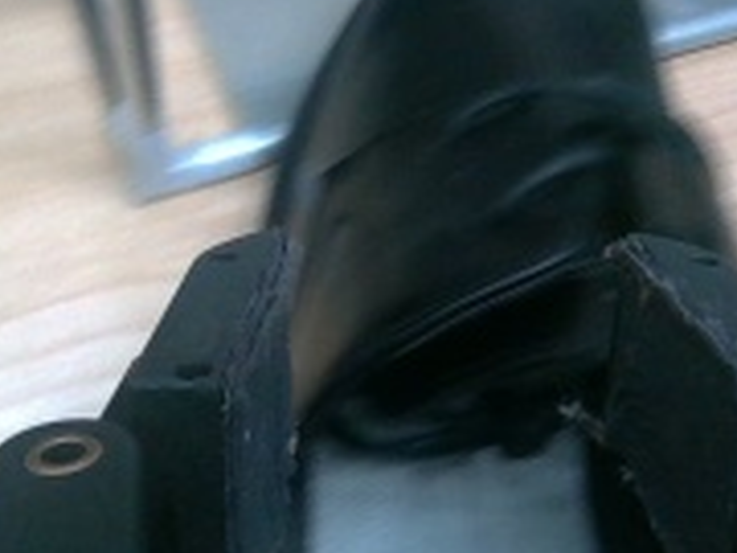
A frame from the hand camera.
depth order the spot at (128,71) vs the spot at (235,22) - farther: the spot at (235,22)
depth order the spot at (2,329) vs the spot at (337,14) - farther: the spot at (337,14)
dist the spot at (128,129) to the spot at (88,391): 6.9 cm
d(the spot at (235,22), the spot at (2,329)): 12.3 cm
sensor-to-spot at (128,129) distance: 23.3 cm
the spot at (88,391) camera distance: 22.0 cm
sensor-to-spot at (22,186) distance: 24.9 cm
